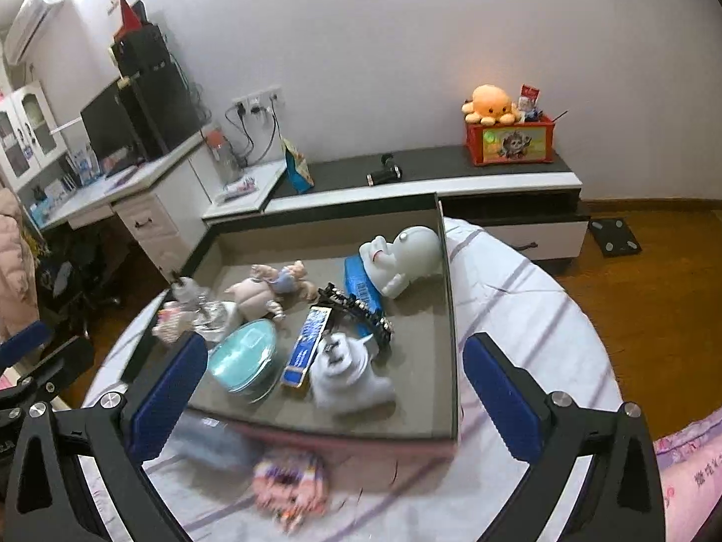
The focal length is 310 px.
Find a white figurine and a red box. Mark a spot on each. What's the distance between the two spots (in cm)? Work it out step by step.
White figurine: at (395, 265), depth ≈ 25.3 cm
Red box: at (519, 141), depth ≈ 88.3 cm
Gap across the image ≈ 71.3 cm
Depth gap = 88.3 − 25.3 = 63.0 cm
Straight-line distance = √(gap across the image² + depth gap²) = √(71.3² + 63.0²) = 95.1 cm
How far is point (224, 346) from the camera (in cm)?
24.0
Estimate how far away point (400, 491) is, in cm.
15.0
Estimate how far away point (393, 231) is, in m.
0.324
